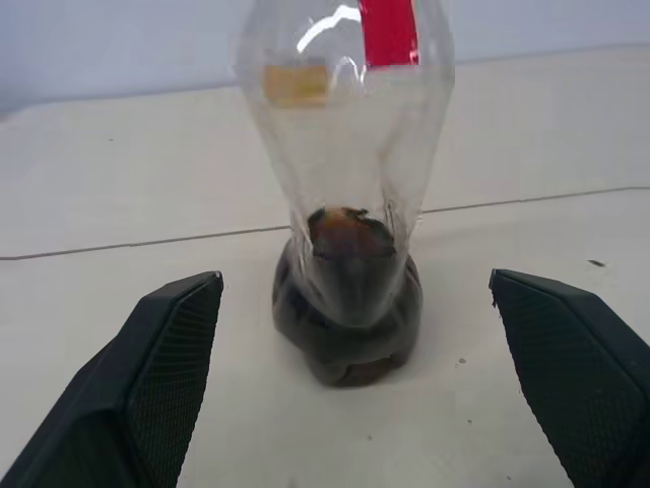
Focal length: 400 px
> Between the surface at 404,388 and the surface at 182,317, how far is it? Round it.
approximately 8 cm
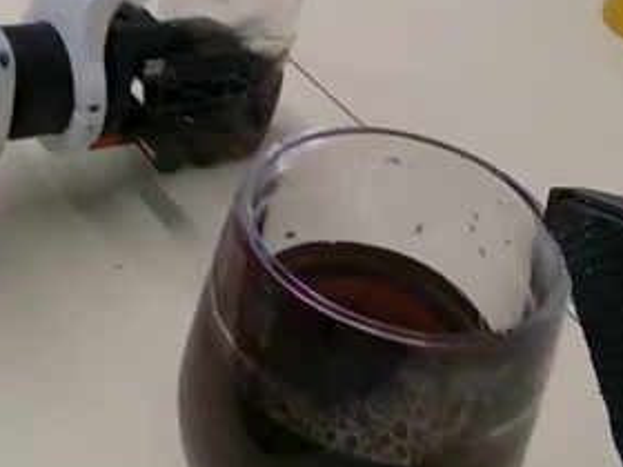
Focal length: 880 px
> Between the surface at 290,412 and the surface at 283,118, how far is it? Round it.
approximately 31 cm
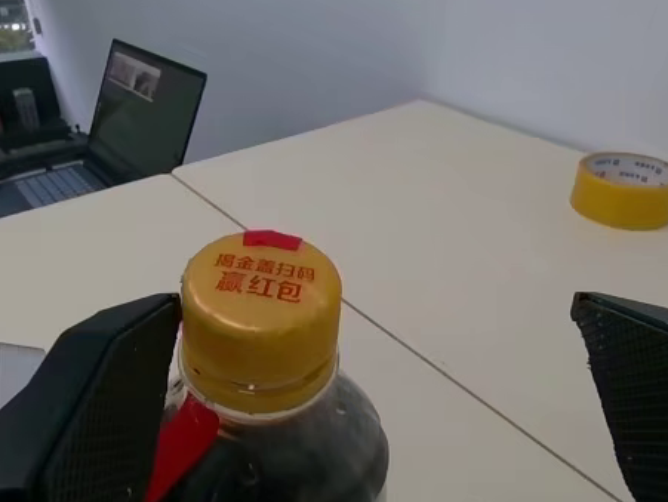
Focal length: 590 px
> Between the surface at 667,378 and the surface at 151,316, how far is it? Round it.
approximately 7 cm
